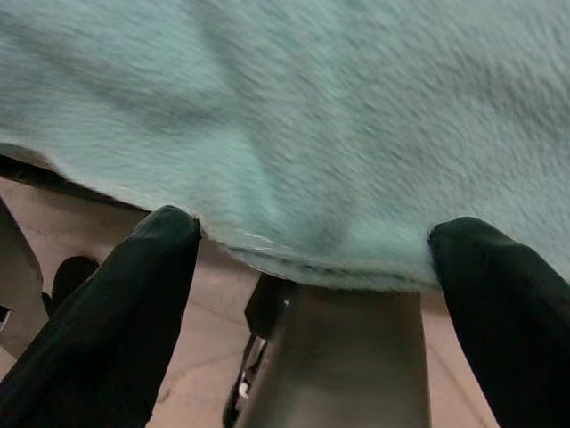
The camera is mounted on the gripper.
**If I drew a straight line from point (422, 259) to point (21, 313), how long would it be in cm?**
approximately 48.1 centimetres

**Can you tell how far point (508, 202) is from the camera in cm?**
approximately 9.5 centimetres

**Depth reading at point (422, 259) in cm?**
approximately 9.7 centimetres

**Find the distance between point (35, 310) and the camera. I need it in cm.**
approximately 45.2 centimetres

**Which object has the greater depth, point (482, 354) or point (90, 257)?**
point (90, 257)

